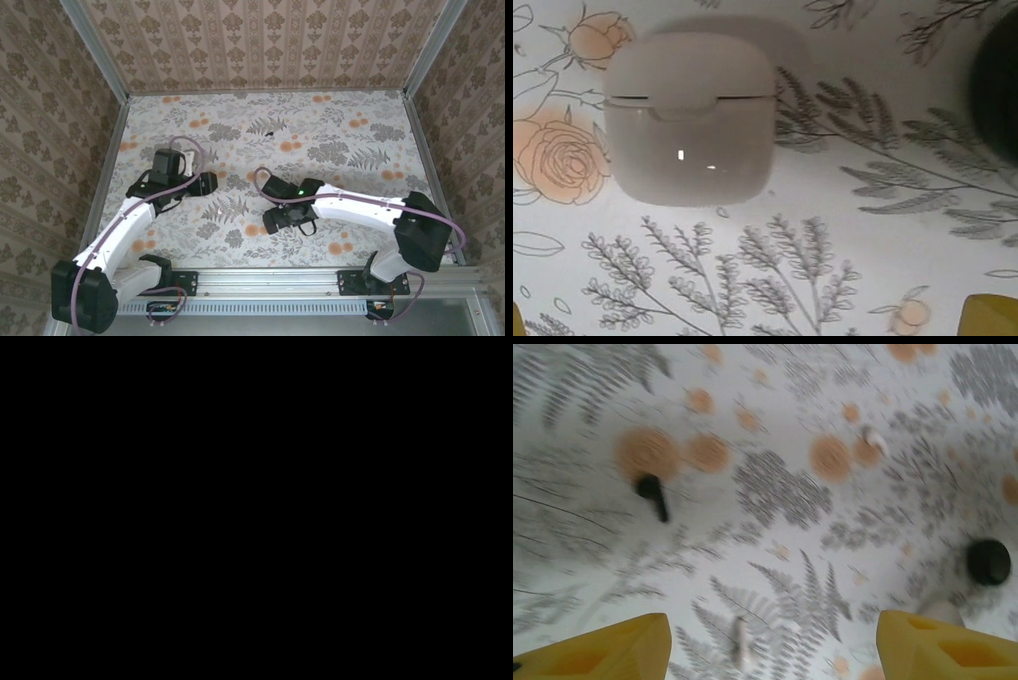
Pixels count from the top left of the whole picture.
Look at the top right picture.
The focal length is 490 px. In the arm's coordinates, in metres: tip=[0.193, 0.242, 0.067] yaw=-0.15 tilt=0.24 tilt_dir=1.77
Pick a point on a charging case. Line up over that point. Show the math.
Charging case: at (688, 121)
Where the gripper would land: (754, 212)
Gap right in the picture ≈ -0.016 m
Gap up in the picture ≈ 0.032 m
Picture right, in the arm's axes = (cos(yaw), sin(yaw)) = (cos(-0.15), sin(-0.15)) = (0.989, -0.149)
Picture up, in the arm's axes = (-sin(yaw), cos(yaw)) = (0.149, 0.989)
Move = gap right · picture right + gap up · picture up = -0.016 · (0.989, -0.149) + 0.032 · (0.149, 0.989) = (-0.011, 0.034) m
Goal = tip + move = (0.193, 0.242) + (-0.011, 0.034) = (0.182, 0.276) m
Distance to move = √((-0.011)² + 0.034²) = 0.036 m
Lined up before moving (within 0.02 m)? 0.036 ≥ 0.02, so no
